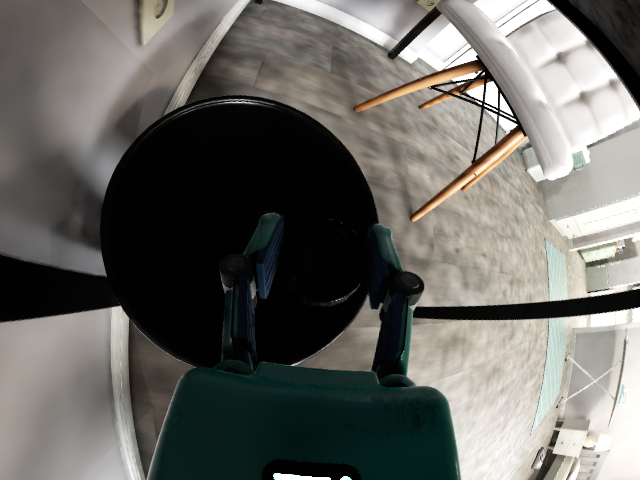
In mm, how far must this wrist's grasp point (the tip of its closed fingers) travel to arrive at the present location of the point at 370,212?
152

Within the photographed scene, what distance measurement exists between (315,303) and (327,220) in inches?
1.87

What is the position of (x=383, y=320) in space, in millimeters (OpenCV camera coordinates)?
(28, 36, 104)

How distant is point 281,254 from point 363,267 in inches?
1.78

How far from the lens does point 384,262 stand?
112 millimetres

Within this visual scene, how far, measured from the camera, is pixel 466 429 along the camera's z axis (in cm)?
67.2

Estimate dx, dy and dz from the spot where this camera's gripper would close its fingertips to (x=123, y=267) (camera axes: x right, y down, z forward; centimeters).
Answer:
(-17.7, 1.9, 3.4)

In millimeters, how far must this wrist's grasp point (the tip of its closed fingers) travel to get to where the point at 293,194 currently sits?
257

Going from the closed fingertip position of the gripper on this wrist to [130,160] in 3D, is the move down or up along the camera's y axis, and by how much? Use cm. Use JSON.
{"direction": "up", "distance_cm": 7.9}

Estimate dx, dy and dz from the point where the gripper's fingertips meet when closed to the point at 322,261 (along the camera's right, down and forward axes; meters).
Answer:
(-0.001, 0.007, -0.003)

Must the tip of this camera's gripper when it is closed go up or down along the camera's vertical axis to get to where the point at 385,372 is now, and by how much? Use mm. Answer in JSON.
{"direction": "down", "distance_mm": 40}

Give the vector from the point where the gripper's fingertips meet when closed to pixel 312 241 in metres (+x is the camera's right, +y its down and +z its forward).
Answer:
(-0.006, -0.004, 0.002)

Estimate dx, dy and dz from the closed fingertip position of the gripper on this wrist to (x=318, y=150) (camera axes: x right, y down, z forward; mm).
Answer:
(-4, -115, 154)

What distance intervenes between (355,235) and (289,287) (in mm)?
47

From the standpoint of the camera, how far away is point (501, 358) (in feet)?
2.752

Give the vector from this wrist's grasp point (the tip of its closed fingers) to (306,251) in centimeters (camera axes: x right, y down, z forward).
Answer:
(-1.0, 0.1, 0.0)

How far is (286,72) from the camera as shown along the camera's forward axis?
2.014ft

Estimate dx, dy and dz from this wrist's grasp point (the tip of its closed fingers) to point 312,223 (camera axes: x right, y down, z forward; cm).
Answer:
(-0.6, -1.5, 0.5)

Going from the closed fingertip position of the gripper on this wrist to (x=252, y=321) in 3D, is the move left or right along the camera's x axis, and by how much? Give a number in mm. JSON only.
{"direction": "left", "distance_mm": 29}

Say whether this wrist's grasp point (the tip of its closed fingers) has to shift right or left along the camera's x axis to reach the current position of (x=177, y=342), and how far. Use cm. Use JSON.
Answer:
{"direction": "left", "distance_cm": 12.3}
